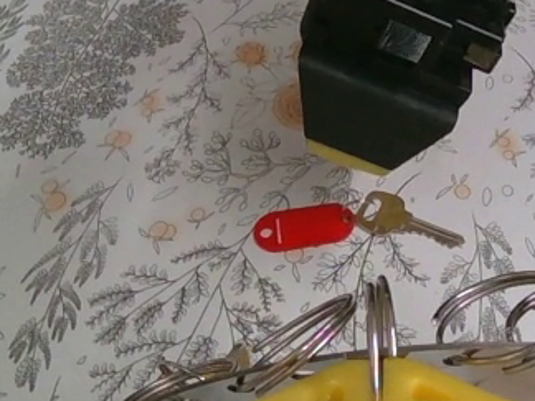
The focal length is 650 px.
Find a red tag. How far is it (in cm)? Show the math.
Pixel: (301, 228)
Opposite edges: (253, 236), (352, 219)
Size in pixels = sqrt((352 - 253)^2 + (236 - 219)^2) = 100 px
True size: about 4.9 cm
Distance from the camera = focal length * true size / size in pixels = 650 * 4.9 / 100 = 31.9 cm
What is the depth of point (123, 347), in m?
0.28
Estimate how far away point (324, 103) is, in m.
0.23
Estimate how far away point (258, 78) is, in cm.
38.0
